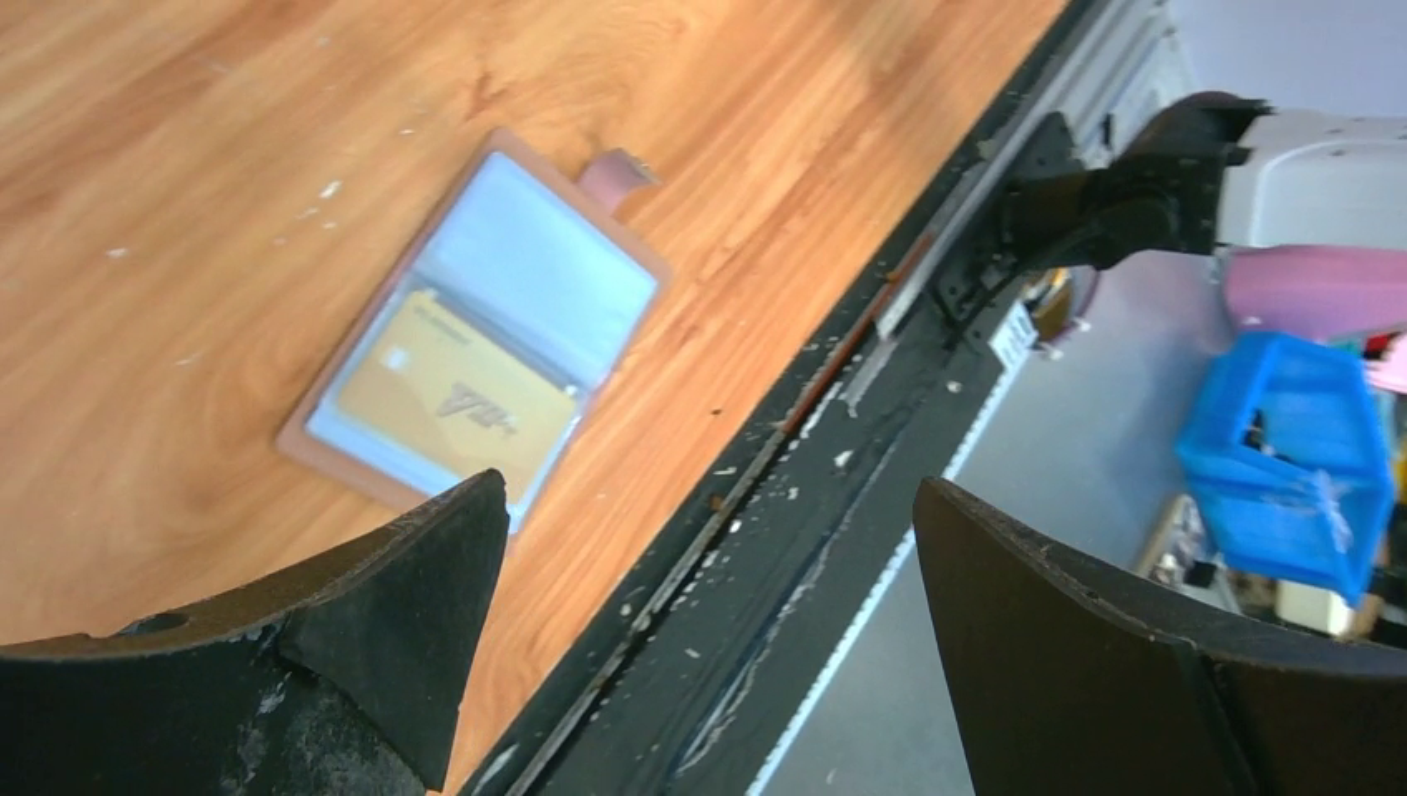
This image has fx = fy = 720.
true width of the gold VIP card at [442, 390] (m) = 0.054
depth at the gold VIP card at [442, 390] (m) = 0.290
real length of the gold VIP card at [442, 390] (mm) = 86
